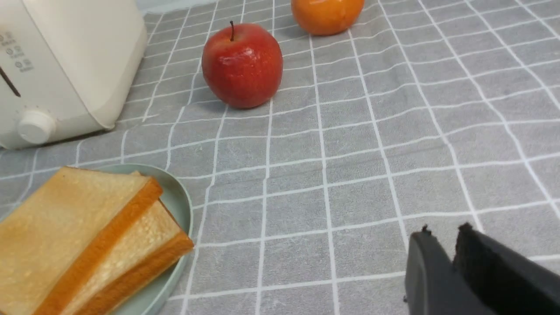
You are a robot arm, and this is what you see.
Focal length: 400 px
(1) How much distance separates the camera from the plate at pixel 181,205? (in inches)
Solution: approximately 12.2 in
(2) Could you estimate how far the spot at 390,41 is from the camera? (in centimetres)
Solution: approximately 45.0 cm
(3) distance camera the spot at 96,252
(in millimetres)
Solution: approximately 256 mm
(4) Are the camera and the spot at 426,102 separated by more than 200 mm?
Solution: yes
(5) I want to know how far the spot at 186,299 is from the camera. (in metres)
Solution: approximately 0.260 m
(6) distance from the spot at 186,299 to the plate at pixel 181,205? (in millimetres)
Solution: approximately 78 mm
